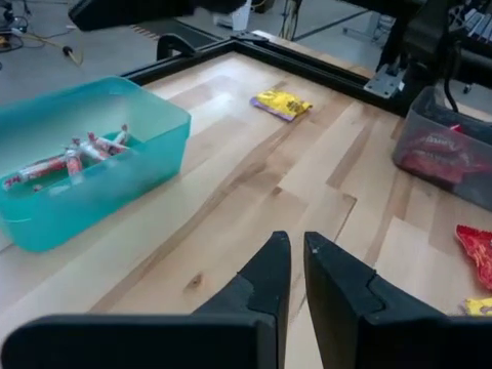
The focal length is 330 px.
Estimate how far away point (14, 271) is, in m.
0.251
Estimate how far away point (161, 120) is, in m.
0.362
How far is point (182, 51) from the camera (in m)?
0.582
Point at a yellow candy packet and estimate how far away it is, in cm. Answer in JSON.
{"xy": [283, 104], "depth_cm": 51.5}
